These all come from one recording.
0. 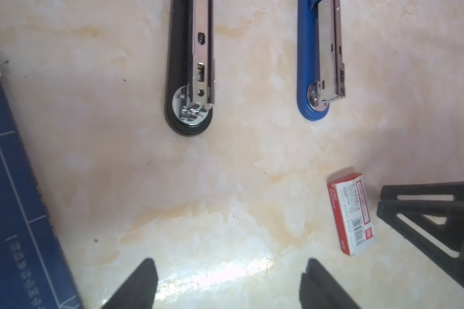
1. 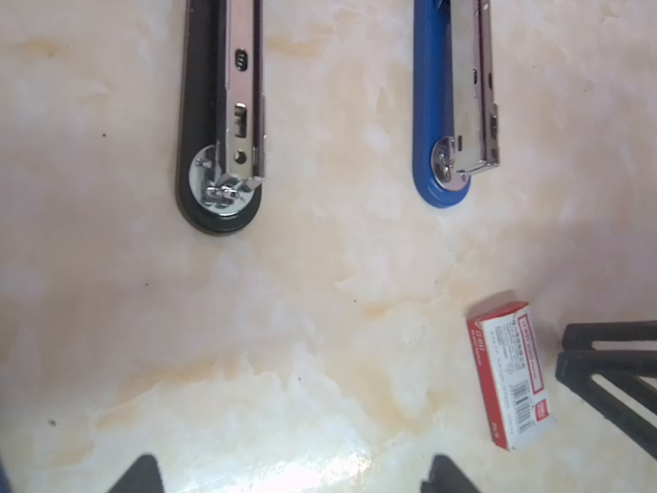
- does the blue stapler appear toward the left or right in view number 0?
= right
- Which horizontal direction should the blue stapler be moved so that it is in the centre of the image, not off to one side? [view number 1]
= left
